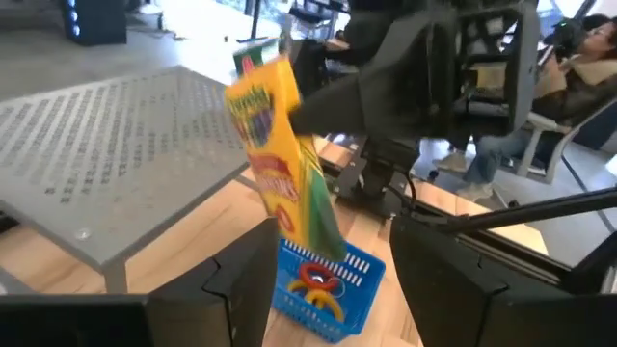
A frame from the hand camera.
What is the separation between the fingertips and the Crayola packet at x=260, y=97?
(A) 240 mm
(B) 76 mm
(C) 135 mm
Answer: (B) 76 mm
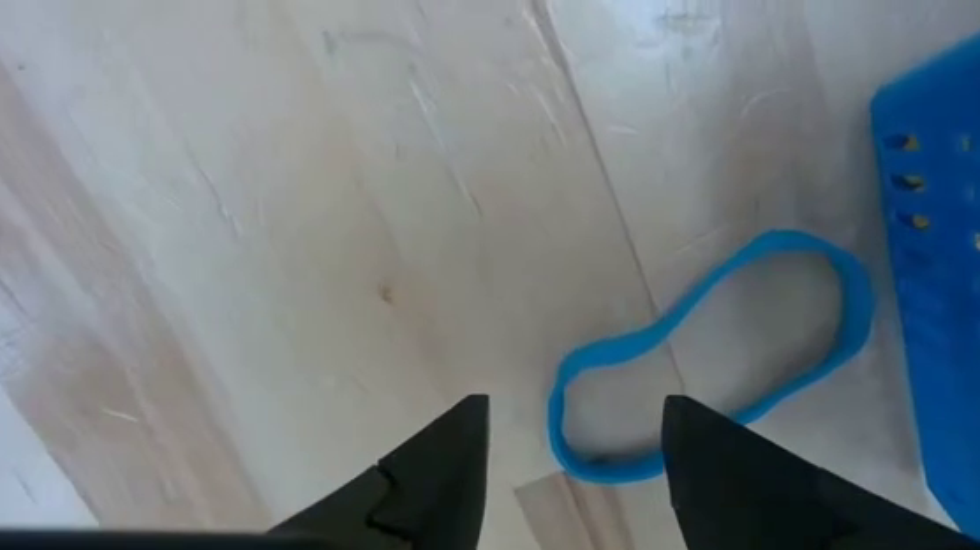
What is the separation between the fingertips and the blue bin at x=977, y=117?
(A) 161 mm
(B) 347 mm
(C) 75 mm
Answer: (C) 75 mm
